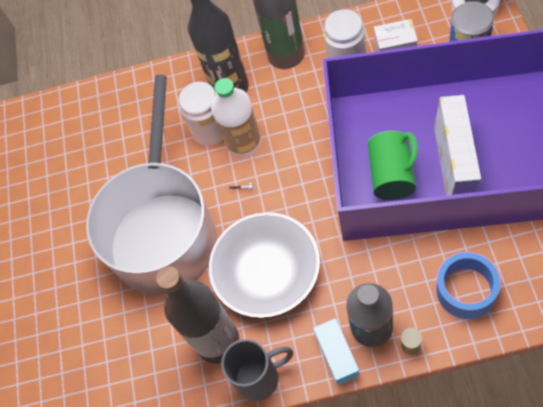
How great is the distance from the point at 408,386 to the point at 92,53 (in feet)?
5.254

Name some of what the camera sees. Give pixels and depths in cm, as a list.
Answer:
- jar [200, 113]: 131.7 cm

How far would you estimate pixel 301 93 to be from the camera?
56.52 inches

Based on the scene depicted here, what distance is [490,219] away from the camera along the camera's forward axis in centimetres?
123.6

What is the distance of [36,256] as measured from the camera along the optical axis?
136.6 centimetres

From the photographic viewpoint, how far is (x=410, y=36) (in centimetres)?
135.6

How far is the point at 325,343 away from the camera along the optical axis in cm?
117.5

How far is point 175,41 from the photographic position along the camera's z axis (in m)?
2.669

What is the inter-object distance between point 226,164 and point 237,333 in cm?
33.0

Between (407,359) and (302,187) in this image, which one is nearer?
(407,359)

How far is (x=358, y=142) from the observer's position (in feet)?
4.479

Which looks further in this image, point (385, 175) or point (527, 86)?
point (527, 86)

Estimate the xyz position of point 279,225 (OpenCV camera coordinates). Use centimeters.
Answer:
(1.4, 3.7, 128.6)

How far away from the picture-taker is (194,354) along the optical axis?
48.75 inches

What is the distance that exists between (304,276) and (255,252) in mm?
101

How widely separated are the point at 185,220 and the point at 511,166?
58.1cm

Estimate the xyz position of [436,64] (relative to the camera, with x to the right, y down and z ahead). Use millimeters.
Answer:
(295, -249, 1337)

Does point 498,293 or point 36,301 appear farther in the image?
point 36,301
